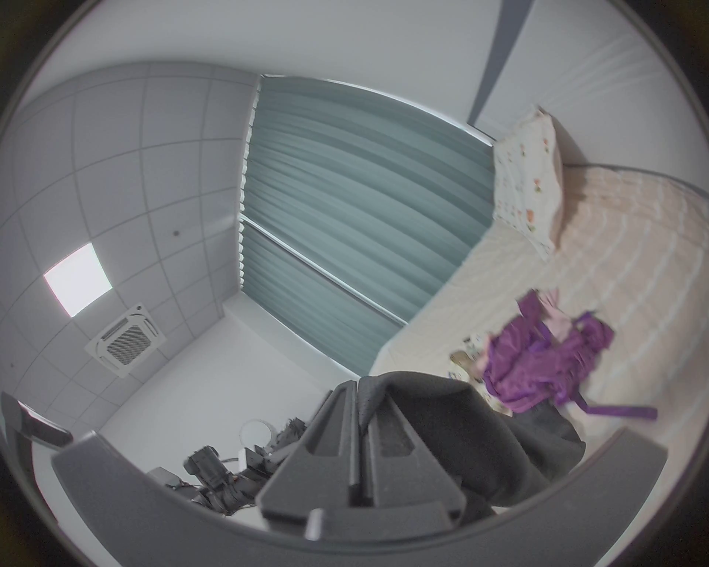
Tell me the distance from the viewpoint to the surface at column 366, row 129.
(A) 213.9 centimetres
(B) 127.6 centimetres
(B)

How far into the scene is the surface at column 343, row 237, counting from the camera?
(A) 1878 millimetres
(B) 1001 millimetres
(A)

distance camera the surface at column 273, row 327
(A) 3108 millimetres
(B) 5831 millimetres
(A)

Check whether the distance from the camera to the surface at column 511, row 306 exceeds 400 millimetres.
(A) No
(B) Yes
(B)

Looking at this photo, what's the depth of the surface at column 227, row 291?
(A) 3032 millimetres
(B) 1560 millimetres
(A)

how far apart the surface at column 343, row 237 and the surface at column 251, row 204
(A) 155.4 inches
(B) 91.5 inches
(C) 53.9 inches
(C)

